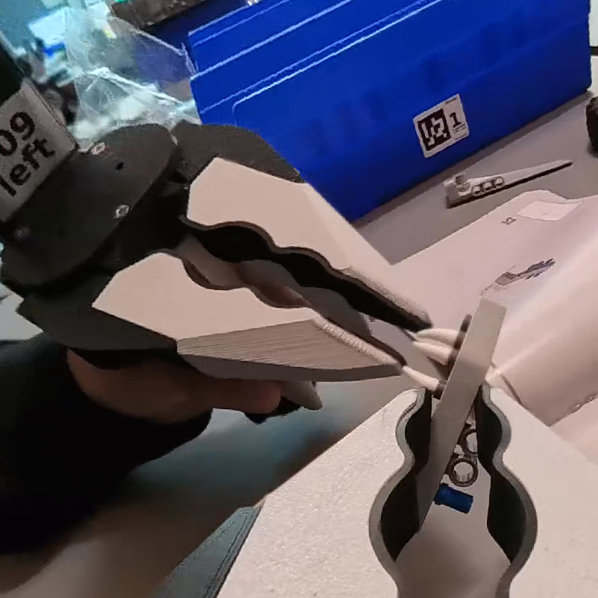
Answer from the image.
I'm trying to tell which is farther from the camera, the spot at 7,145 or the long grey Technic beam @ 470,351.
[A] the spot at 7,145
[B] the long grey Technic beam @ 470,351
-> [A]
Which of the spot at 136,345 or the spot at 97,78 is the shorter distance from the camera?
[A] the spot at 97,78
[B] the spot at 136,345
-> [B]
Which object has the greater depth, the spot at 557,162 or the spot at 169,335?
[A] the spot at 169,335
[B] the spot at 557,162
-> [B]
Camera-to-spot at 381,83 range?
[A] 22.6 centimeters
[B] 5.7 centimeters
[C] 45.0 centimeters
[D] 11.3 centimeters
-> [C]
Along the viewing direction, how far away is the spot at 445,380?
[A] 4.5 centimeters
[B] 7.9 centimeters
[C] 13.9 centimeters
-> [C]
